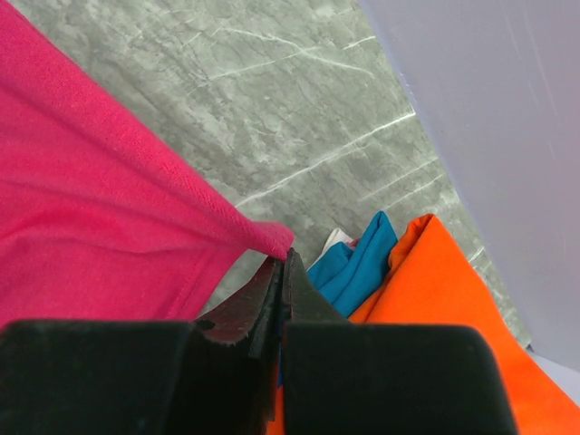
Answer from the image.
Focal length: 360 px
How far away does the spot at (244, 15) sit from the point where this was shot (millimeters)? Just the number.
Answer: 218
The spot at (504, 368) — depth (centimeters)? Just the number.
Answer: 26
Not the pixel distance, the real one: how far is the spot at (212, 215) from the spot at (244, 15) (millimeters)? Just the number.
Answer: 132
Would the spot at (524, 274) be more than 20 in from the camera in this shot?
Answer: Nope
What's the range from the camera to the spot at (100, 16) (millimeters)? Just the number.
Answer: 184
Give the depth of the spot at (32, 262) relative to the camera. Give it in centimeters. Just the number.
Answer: 17
